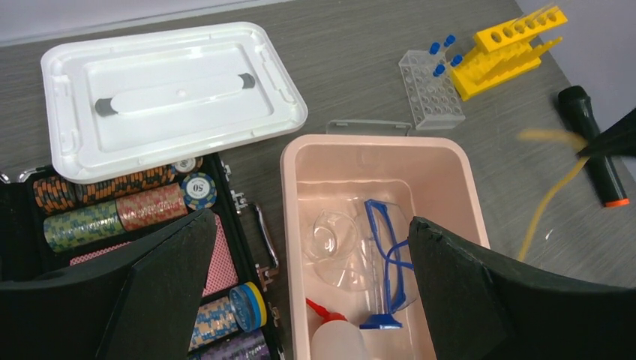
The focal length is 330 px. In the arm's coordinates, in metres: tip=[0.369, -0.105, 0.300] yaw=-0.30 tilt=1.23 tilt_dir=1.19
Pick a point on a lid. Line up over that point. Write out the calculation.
Lid: pixel (162, 97)
Spot straight below the gripper: (262, 268)
Error right in the picture: about -0.143 m
Error up in the picture: about 0.213 m
Picture right, in the arm's axes = (cos(yaw), sin(yaw)) = (cos(-0.30), sin(-0.30)) = (0.955, -0.296)
Picture up, in the arm's axes = (-sin(yaw), cos(yaw)) = (0.296, 0.955)
Move = error right * picture right + error up * picture up = -0.143 * (0.955, -0.296) + 0.213 * (0.296, 0.955) = (-0.074, 0.246) m
New position = tip + move = (0.369, -0.105) + (-0.074, 0.246) = (0.295, 0.141) m
Length of the move = sqrt((-0.074)^2 + 0.246^2) = 0.257 m
Lined up before moving (within 0.02 m)? 0.257 >= 0.02, so no
